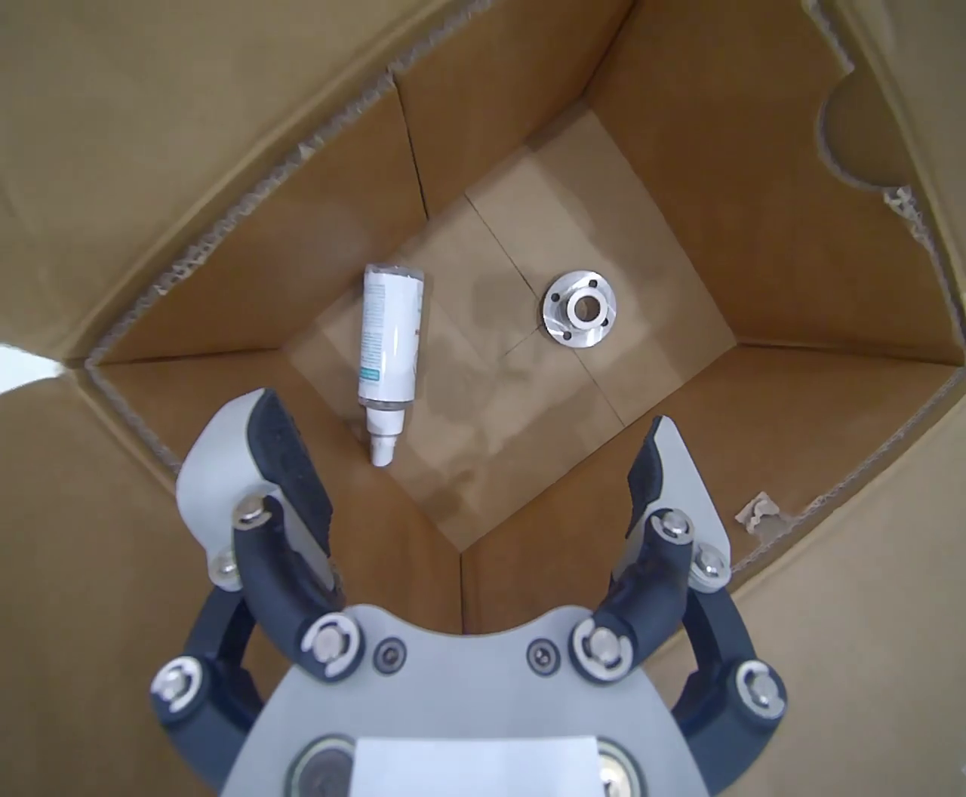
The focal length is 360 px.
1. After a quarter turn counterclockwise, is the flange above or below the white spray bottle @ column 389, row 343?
above
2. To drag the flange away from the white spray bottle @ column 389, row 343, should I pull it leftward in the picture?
no
